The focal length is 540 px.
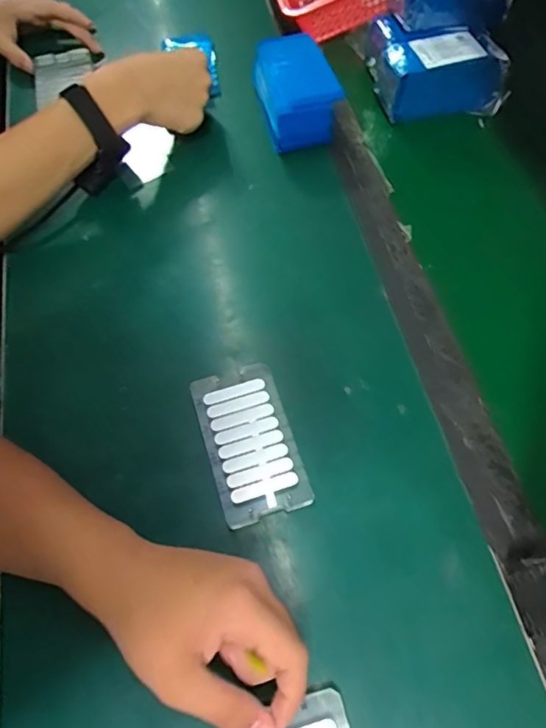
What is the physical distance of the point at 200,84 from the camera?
544mm

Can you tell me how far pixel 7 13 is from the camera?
64.6 centimetres

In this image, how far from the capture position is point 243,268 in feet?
1.678

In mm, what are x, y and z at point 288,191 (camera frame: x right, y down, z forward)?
(17, -183, 571)

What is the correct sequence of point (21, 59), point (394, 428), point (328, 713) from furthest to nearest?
point (21, 59)
point (394, 428)
point (328, 713)

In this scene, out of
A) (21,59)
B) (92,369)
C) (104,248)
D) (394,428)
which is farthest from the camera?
(21,59)

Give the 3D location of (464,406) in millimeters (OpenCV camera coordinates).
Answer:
(157, 35, 440)

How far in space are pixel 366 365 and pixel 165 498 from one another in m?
0.197

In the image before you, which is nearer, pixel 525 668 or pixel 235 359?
pixel 525 668

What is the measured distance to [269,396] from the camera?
17.23 inches

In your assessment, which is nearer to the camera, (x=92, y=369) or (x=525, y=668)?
(x=525, y=668)

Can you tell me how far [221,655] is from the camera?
314 millimetres

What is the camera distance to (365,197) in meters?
0.558

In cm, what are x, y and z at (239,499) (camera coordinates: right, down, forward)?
(-2.5, 10.1, 40.2)

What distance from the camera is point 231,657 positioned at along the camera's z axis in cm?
31.6

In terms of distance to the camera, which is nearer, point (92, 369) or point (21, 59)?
point (92, 369)

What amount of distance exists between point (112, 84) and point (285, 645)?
47.5 centimetres

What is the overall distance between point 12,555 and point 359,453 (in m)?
0.259

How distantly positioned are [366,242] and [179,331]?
0.661 ft

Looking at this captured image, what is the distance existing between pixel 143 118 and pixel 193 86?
5.9 centimetres

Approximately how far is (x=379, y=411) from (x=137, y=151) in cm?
38.4

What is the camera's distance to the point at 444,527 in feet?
1.302

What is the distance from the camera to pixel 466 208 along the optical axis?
708 millimetres
